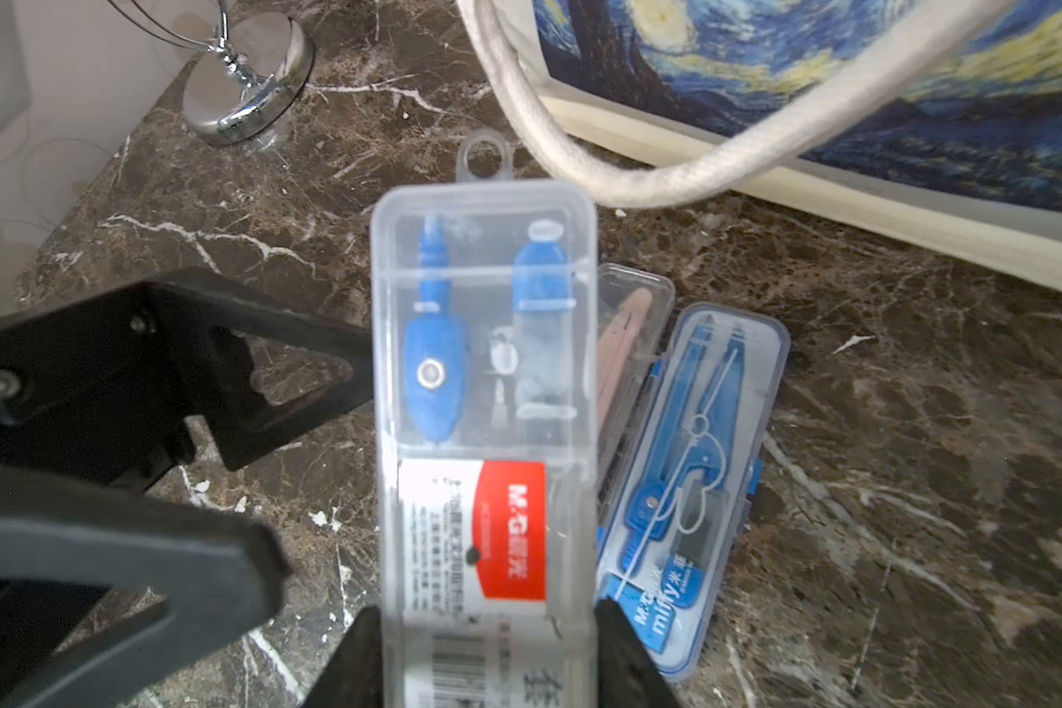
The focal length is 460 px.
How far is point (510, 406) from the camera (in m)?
0.081
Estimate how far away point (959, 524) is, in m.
0.181
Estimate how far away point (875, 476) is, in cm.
19.5
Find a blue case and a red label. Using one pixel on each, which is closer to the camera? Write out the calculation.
Blue case: pixel (678, 508), depth ≈ 20.0 cm
Red label: pixel (510, 539), depth ≈ 8.0 cm
Compare the depths: 8.0 < 20.0
Answer: red label
